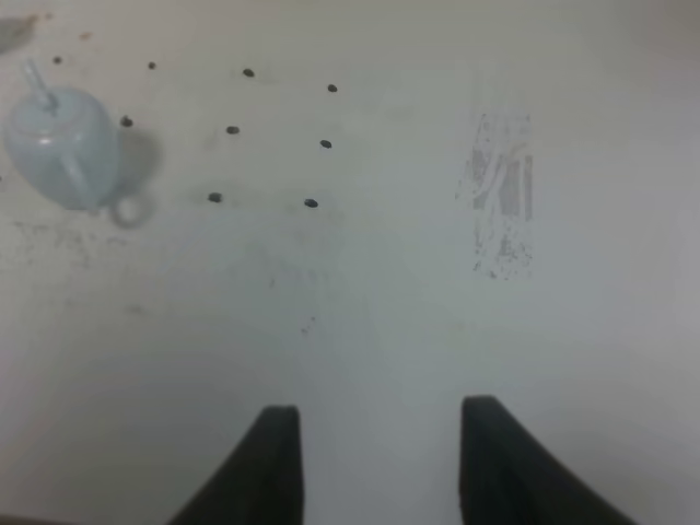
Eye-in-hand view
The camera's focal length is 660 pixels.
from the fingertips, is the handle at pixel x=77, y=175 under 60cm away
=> yes
